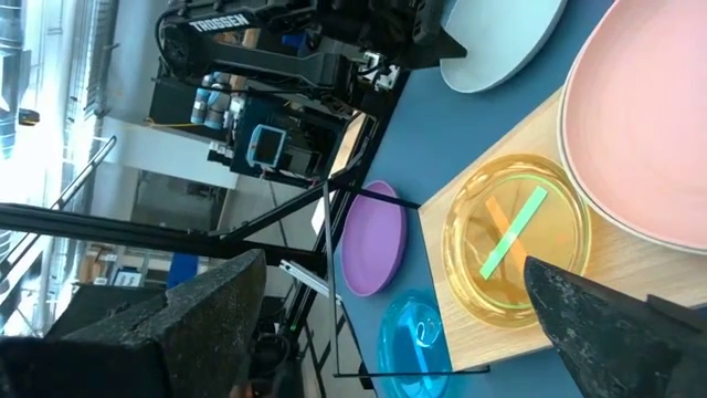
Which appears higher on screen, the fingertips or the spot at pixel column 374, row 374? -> In the picture, the fingertips appear higher than the spot at pixel column 374, row 374.
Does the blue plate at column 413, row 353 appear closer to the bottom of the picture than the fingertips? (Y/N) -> Y.
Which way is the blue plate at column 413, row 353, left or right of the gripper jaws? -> Right for the blue plate at column 413, row 353.
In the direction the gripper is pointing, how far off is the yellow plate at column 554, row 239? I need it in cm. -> 17.0 cm.
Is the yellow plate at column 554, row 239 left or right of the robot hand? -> Right, as far as I can tell.
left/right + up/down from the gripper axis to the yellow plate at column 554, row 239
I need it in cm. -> It's 15.5 cm to the right and 7.8 cm down in the gripper's frame.
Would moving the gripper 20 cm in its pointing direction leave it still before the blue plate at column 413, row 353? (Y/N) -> Y
